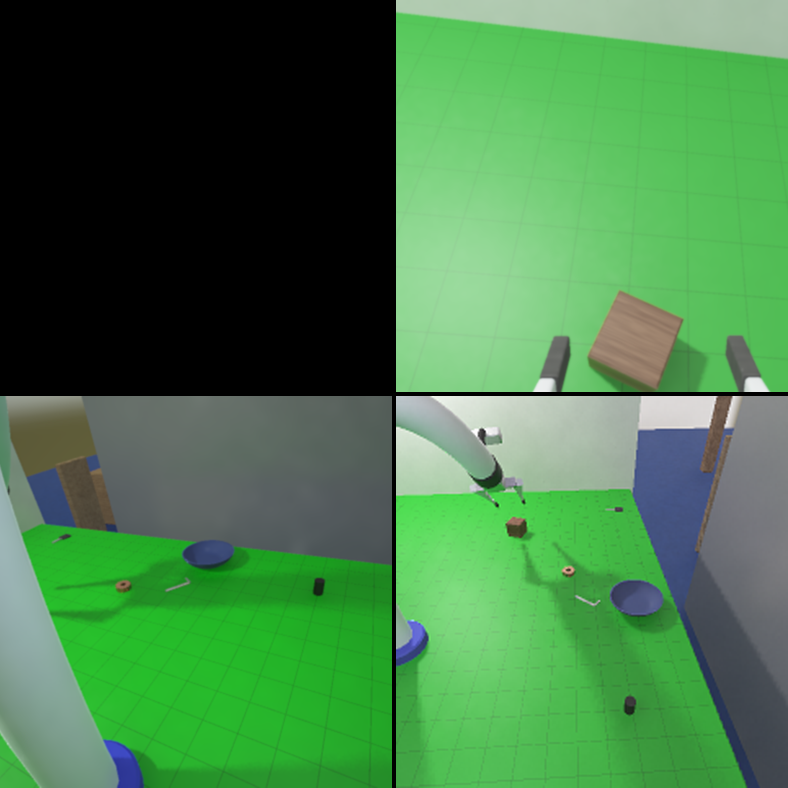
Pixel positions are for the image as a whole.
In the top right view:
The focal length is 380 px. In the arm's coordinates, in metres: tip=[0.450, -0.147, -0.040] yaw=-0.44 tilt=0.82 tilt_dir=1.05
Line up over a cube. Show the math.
Cube: at (635, 343)
Spot straight below the gripper: (636, 365)
Offset right in the image ≈ 0.000 m
Offset up in the image ≈ 0.012 m
Image right, in the arm's axes = (cos(yaw), sin(yaw)) = (cos(-0.44), sin(-0.44)) = (0.905, -0.426)
Image up, in the arm's axes = (-sin(yaw), cos(yaw)) = (0.426, 0.905)
Move = offset right × image right + offset up × image up = 0.000 × (0.905, -0.426) + 0.012 × (0.426, 0.905) = (0.005, 0.011) m
New position = tip + move = (0.450, -0.147) + (0.005, 0.011) = (0.455, -0.136) m
Distance to move = √(0.005² + 0.011²) = 0.012 m
Already lined up (within 0.02 m)? 0.012 < 0.02, so yes
